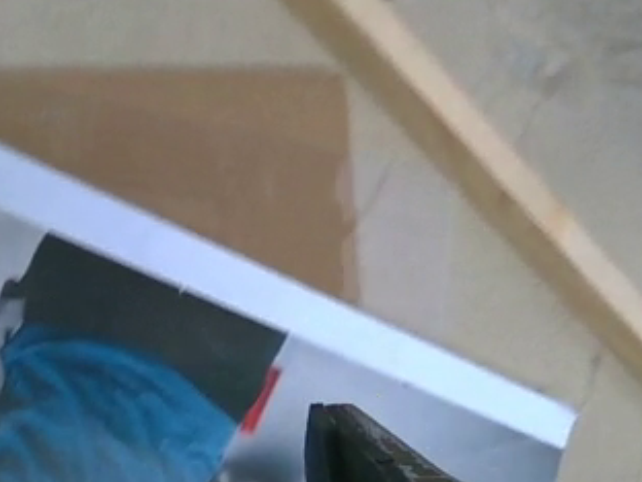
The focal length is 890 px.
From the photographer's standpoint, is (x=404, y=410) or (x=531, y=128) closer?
(x=404, y=410)

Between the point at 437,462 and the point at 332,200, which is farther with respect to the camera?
the point at 437,462

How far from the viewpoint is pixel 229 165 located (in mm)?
278

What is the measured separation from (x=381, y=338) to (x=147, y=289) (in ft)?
0.31

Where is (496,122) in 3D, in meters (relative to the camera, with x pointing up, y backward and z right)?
(0.045, -0.360, 0.066)

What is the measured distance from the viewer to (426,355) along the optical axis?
12.92 inches

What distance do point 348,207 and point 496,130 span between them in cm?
8.3

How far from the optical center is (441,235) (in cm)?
34.1

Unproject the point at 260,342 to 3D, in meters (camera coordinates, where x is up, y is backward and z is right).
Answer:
(-0.033, -0.284, -0.020)

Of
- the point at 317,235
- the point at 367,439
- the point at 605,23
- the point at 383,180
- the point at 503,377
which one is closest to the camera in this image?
the point at 367,439

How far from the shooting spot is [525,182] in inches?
13.58

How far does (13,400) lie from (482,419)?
0.598 ft

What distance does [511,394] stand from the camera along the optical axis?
354 mm

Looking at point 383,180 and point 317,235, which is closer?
point 317,235

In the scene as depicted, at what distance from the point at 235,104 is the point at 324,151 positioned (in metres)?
0.04

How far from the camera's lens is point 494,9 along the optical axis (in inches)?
14.17

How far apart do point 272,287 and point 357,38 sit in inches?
3.46

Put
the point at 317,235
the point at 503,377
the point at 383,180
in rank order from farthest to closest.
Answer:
1. the point at 503,377
2. the point at 383,180
3. the point at 317,235

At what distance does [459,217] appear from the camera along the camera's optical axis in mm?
348

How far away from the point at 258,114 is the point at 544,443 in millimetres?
177

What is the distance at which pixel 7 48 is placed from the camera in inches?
9.33

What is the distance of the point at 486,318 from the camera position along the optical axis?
355 millimetres

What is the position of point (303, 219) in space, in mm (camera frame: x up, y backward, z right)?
(7, -296, -7)
